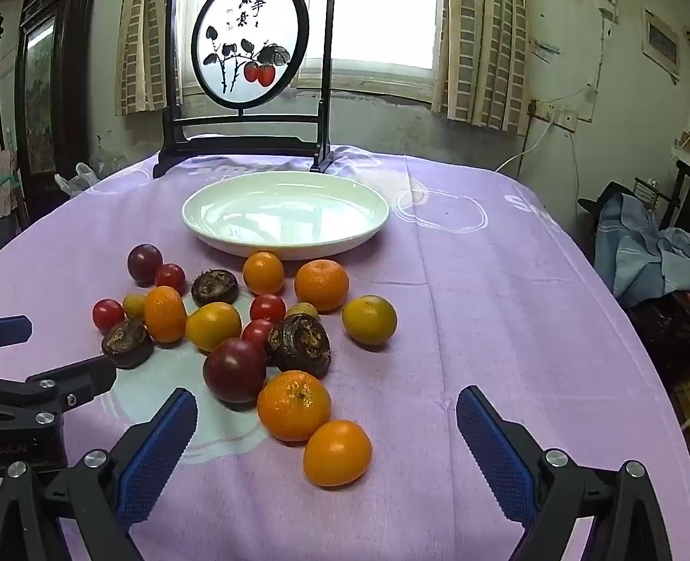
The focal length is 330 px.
depth to the spot at pixel (485, 543) - 0.123 m
sensor-to-spot at pixel (307, 205) distance - 0.451 m
distance from camera to the spot at pixel (70, 166) - 1.115 m
